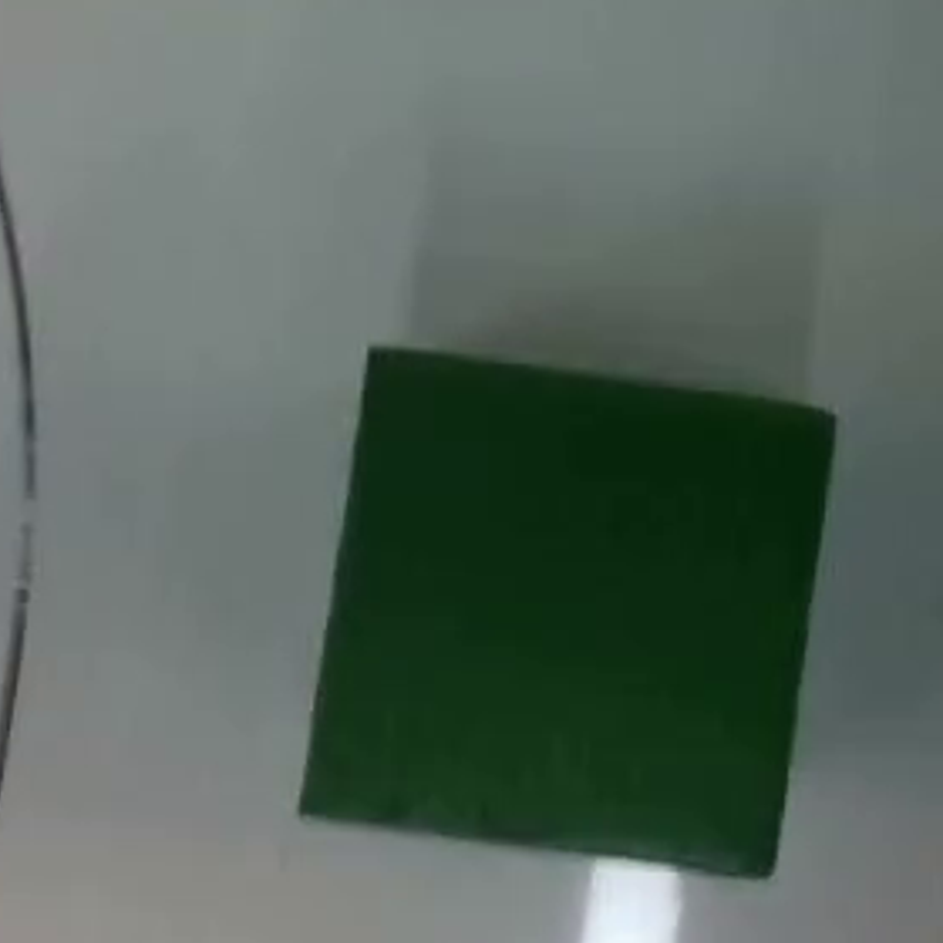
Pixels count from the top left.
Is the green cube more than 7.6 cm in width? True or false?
False.
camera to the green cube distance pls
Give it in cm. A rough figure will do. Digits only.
21
